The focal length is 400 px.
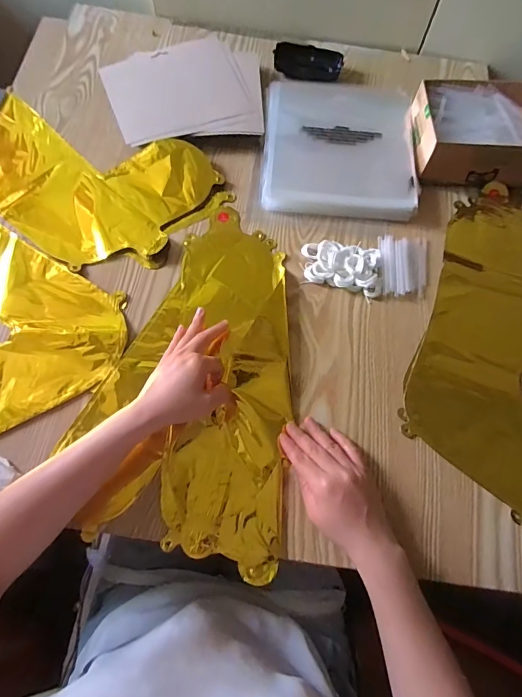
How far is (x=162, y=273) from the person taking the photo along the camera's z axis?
1.724 feet

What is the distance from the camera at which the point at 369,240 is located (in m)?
0.550

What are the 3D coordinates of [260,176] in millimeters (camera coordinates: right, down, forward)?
(0, -248, 576)

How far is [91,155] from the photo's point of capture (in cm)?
58.2

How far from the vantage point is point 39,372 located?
46.7cm

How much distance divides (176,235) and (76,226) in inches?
5.37

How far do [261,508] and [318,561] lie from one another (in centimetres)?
7.8

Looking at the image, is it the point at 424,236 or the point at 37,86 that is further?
the point at 37,86

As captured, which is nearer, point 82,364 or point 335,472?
point 335,472

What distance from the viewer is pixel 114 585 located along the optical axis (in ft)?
1.819

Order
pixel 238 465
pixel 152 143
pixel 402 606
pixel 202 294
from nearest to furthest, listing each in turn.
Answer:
1. pixel 402 606
2. pixel 238 465
3. pixel 202 294
4. pixel 152 143

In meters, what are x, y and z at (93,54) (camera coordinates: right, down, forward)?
(-0.279, -0.489, 0.664)

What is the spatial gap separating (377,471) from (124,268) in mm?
402

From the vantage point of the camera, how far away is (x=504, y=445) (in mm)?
454

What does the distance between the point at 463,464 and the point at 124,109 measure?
66.3 cm

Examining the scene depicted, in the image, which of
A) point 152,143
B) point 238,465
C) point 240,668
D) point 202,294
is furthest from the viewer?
point 152,143

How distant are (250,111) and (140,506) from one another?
570mm

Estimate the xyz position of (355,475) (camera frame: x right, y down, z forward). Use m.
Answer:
(0.095, 0.128, 0.402)

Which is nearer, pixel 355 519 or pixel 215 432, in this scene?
pixel 355 519

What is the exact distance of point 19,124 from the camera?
608 mm

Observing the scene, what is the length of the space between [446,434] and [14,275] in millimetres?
573

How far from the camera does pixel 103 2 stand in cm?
120.8

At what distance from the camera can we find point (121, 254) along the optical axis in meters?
0.532
